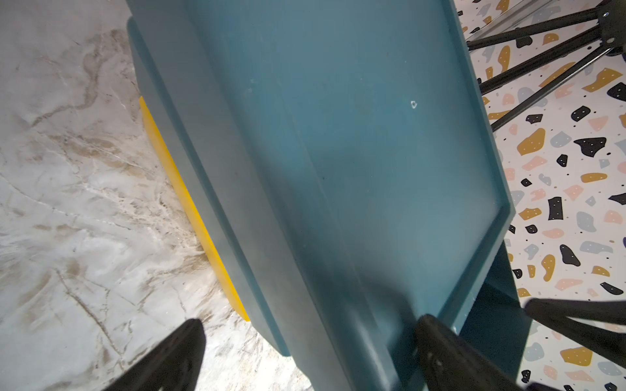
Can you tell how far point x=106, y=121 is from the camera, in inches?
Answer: Approx. 8.5 inches
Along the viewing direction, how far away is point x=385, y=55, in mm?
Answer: Approx. 107 millimeters
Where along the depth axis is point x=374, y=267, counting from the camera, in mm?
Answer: Approx. 83 millimeters
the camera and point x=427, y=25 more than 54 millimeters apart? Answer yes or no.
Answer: Yes
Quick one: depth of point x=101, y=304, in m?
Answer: Approx. 0.197 meters
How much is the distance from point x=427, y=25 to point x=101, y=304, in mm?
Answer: Approx. 327 millimeters
